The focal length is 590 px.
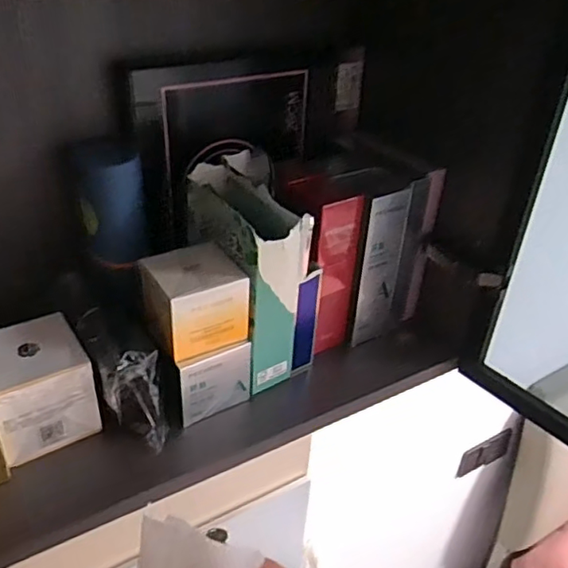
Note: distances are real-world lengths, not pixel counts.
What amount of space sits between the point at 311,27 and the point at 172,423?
407mm

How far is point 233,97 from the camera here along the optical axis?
0.62 metres

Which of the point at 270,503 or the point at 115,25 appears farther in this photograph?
the point at 270,503

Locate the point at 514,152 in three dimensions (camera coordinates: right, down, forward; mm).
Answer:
(197, -113, 502)

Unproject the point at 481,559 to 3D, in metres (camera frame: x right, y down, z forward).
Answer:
(0.606, 0.845, 1.799)

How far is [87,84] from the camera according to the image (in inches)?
20.50

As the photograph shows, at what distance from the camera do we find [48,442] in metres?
0.48

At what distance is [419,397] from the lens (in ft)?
5.75

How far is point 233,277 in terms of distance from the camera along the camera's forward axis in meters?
0.47

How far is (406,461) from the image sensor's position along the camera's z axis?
1.83 m

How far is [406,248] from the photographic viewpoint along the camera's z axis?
59.5 centimetres

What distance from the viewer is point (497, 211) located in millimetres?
533

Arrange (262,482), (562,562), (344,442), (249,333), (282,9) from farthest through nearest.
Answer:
(344,442)
(562,562)
(262,482)
(282,9)
(249,333)

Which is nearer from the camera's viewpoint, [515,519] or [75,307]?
[75,307]

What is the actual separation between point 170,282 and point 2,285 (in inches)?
7.42

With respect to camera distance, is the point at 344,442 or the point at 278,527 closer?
the point at 278,527

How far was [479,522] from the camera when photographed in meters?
1.77

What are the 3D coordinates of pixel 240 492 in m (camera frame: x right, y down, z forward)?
(-0.080, 0.383, 1.076)

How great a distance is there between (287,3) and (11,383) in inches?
16.83

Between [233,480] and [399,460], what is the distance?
3.001 ft

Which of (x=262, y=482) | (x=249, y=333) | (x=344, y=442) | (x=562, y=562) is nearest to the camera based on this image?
(x=249, y=333)

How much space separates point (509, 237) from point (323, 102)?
0.812ft

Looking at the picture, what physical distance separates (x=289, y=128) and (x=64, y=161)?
0.23 meters
